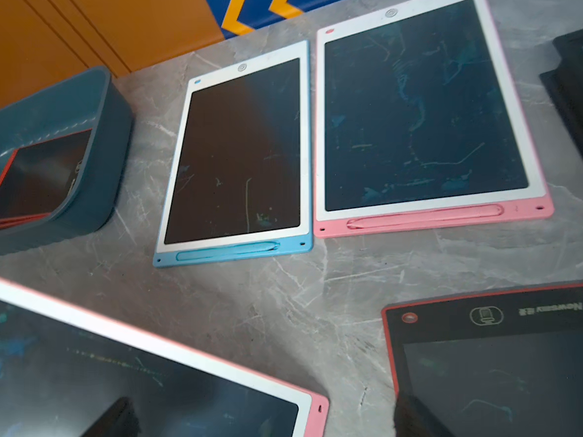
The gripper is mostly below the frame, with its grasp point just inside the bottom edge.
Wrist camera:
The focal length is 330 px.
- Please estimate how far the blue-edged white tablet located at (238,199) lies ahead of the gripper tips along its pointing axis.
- 29.2cm
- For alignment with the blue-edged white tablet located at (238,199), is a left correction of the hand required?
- Yes
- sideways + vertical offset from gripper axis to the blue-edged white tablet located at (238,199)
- Left by 3.5cm, down by 5.6cm
